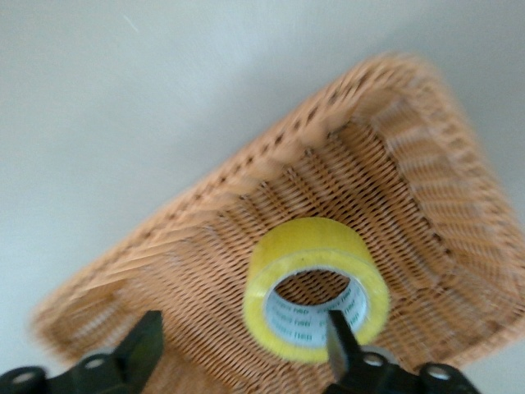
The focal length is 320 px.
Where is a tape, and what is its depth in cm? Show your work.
Position in the image: (290, 330)
Opposite edges: (245, 323), (372, 259)
Apparent size = √((372 − 245)² + (323 − 259)²) = 142 px
Real size ≈ 10.9 cm
Distance = focal length × real size / apparent size = 320 × 10.9 / 142 = 24.6 cm
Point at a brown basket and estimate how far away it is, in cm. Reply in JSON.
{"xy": [378, 155], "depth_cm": 24.8}
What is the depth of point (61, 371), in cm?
35.2
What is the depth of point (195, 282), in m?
0.294
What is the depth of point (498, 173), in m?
0.257
